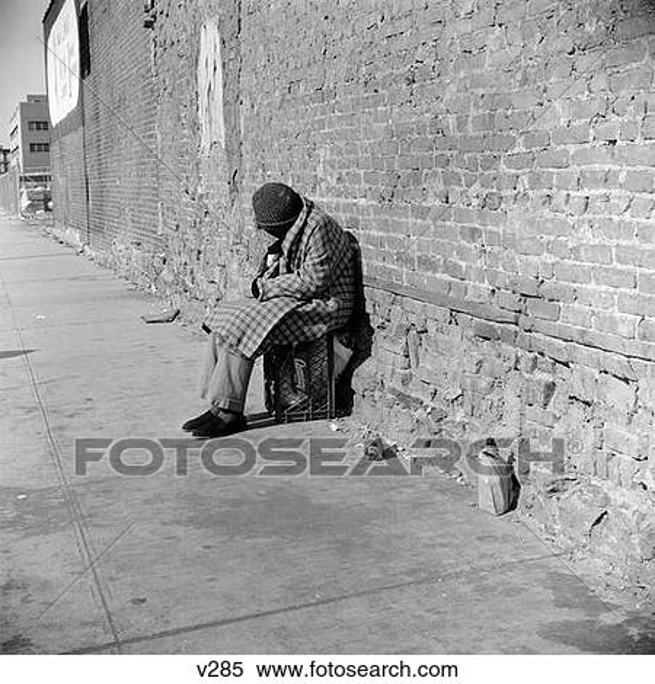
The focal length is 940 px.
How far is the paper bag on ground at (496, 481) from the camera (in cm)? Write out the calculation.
Endpoints: (494, 439), (494, 515)
Physical span ≈ 33.7 cm
Apparent span = 515 - 439 = 76 px
Distance = focal length * physical span / apparent span = 940 * 33.7 / 76 = 416.8 cm
